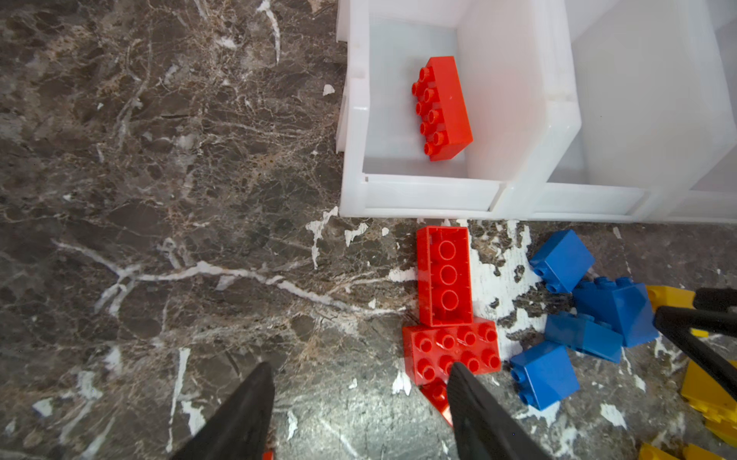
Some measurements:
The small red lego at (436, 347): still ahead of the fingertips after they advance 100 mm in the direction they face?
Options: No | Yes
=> No
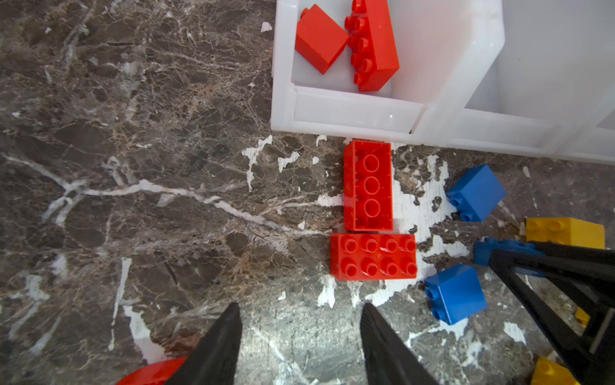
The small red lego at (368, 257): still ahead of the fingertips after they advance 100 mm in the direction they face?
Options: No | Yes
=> No
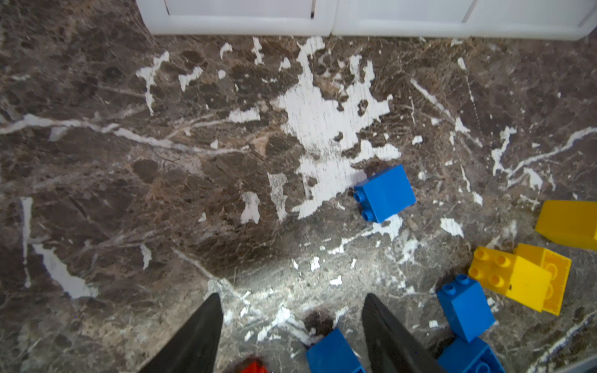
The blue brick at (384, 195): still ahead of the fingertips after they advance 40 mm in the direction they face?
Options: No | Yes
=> Yes
